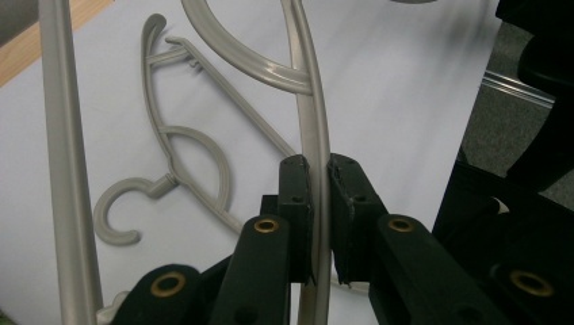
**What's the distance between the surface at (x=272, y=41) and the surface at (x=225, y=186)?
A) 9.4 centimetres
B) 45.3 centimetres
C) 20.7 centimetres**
C) 20.7 centimetres

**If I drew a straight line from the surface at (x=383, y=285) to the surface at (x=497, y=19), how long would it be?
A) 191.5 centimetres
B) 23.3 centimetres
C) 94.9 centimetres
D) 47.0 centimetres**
D) 47.0 centimetres

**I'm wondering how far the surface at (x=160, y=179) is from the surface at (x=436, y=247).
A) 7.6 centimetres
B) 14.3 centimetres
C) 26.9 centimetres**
C) 26.9 centimetres

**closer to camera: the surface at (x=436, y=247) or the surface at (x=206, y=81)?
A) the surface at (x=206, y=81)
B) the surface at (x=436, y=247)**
B) the surface at (x=436, y=247)

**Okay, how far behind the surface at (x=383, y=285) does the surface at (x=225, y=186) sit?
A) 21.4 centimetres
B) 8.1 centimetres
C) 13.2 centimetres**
A) 21.4 centimetres

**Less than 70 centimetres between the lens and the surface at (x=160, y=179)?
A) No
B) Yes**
B) Yes

